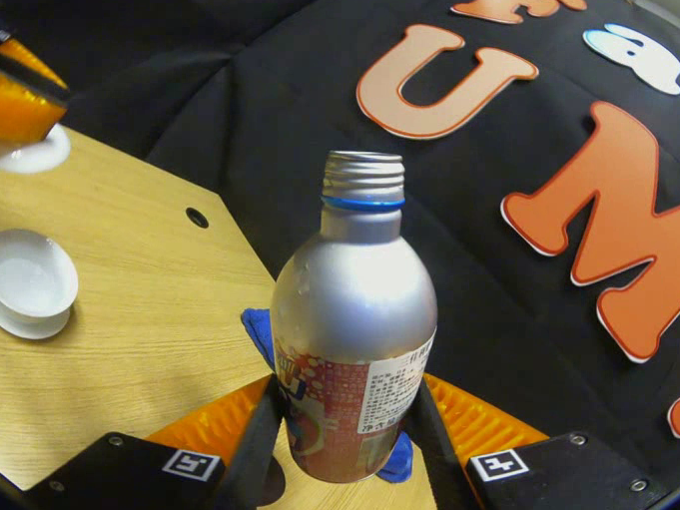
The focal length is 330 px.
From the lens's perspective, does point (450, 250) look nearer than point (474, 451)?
No

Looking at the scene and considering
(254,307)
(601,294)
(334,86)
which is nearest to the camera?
(601,294)

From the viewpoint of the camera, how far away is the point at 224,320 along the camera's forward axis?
1.441 ft

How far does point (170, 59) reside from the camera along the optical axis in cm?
59.9

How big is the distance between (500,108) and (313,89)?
430 millimetres

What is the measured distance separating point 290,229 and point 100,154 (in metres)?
0.469

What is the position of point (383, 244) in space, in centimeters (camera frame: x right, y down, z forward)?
(1.4, -0.4, 9.8)

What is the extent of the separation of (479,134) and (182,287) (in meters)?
0.532

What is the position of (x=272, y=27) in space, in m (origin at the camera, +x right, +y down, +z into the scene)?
(-0.204, -0.750, 0.698)

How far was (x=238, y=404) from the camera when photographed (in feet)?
0.384

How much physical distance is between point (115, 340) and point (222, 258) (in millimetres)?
313

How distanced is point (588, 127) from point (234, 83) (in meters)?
0.849

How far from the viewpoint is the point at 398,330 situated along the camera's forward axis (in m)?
0.093

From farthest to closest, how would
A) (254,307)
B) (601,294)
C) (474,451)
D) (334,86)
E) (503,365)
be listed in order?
(334,86) → (254,307) → (503,365) → (601,294) → (474,451)

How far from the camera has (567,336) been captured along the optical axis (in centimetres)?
35.4

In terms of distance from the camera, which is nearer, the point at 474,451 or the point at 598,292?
the point at 474,451

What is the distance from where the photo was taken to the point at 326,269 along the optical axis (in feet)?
0.315

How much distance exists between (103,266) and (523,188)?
0.595 metres

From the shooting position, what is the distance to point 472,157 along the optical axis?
452mm

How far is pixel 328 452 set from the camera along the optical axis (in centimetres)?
11.5

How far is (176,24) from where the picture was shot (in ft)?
1.687

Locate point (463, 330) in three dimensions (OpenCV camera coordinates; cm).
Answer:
(18.2, 12.9, 43.9)

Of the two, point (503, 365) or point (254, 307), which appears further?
point (254, 307)
